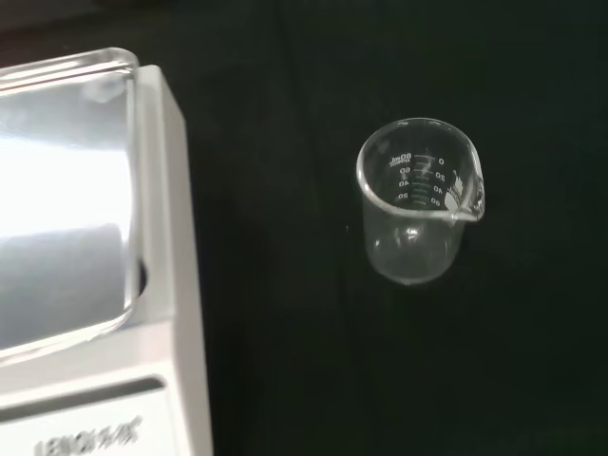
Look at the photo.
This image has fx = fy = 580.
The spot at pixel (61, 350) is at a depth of 24 cm.
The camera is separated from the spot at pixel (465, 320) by 30 cm.
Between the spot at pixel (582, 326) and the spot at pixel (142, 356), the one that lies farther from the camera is the spot at pixel (582, 326).
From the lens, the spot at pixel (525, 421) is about 27 cm away.
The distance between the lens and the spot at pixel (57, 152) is 29 cm.
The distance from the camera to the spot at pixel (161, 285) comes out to 26 cm.
